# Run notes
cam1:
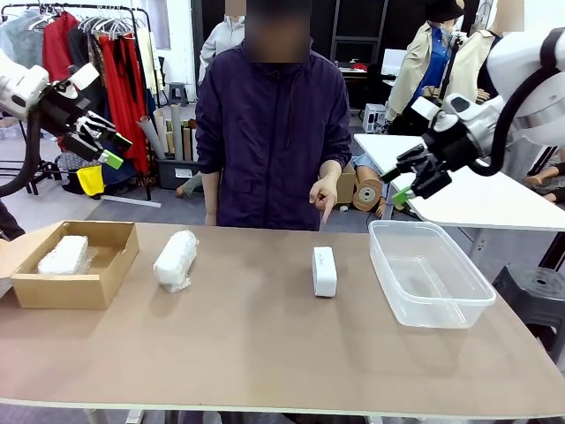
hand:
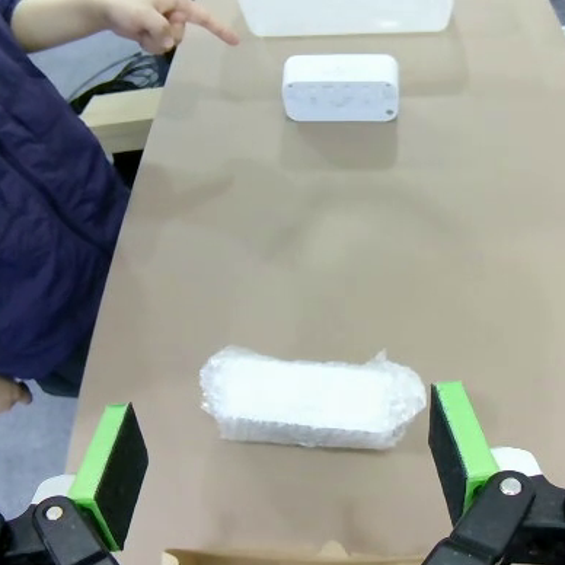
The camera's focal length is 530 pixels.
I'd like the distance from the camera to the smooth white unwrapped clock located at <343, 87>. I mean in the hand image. 58 cm
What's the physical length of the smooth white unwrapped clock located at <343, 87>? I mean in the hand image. 13 cm
